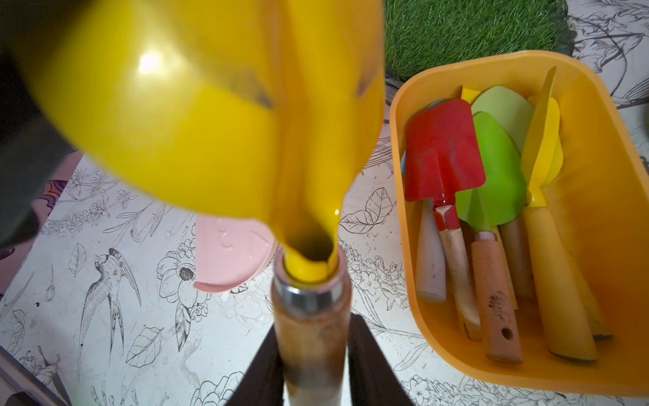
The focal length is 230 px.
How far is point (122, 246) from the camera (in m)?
0.343
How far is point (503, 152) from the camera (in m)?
0.210
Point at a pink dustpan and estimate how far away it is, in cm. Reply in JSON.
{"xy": [235, 243], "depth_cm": 29.4}
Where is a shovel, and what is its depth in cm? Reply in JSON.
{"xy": [490, 205], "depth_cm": 20.5}
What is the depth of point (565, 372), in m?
0.148
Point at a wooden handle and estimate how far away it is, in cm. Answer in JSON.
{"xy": [451, 235], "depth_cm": 19.8}
